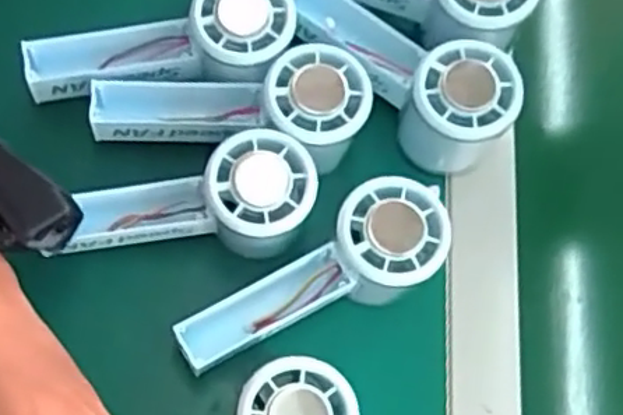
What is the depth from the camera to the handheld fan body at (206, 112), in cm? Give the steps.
Opposite edges: (95, 82), (367, 121)
True span across the view ~ 15.2 cm
Span in pixels = sqrt((367 - 95)**2 + (121 - 82)**2) = 275 px
Focal length ~ 790 px
Depth = focal length * true span / span in pixels = 790 * 15.2 / 275 = 43.7 cm
